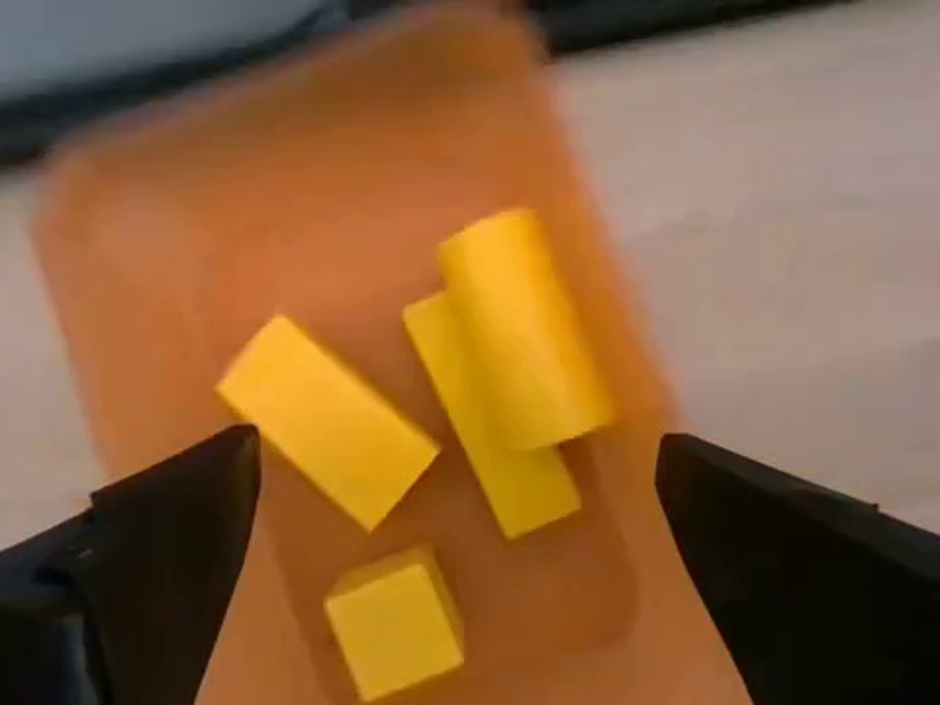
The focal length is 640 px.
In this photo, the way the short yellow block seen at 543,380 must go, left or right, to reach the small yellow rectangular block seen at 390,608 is left.
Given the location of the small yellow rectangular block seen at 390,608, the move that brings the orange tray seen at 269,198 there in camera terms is 4.1 centimeters to the right, 11.8 centimeters down and 4.5 centimeters back.
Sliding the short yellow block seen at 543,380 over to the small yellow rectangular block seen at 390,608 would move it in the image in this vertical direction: down.
